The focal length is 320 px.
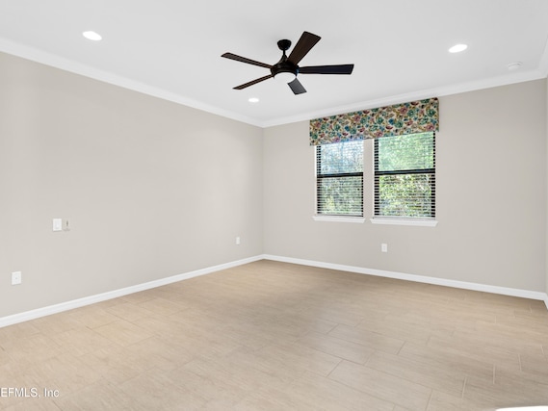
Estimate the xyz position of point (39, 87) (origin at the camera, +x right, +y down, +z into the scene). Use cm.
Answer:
(-238, -120, 311)

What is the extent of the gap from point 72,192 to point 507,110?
517cm

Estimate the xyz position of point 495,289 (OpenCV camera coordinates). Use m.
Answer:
(2.77, 1.05, 4.08)

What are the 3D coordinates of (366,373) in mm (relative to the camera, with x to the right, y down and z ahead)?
(628, 1152, 2191)

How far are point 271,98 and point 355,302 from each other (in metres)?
3.03

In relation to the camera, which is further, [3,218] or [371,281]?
[371,281]

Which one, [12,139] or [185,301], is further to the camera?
[185,301]

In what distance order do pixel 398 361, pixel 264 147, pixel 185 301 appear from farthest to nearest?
pixel 264 147 → pixel 185 301 → pixel 398 361

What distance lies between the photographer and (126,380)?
205cm

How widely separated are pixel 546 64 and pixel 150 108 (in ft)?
15.1

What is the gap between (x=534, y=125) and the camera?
3.82m

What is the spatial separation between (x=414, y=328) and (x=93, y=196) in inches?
143

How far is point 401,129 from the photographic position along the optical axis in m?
4.65

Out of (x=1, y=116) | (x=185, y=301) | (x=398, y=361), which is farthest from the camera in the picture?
(x=185, y=301)

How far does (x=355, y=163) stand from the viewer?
206 inches

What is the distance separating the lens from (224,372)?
2176mm

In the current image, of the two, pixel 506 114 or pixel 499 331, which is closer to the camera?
pixel 499 331

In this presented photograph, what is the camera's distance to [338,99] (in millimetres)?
4772

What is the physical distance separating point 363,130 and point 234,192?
7.71 ft

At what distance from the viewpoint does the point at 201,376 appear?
83.7 inches

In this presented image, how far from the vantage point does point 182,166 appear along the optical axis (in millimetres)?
4591

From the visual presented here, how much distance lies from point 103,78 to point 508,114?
191 inches

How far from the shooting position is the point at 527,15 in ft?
8.59
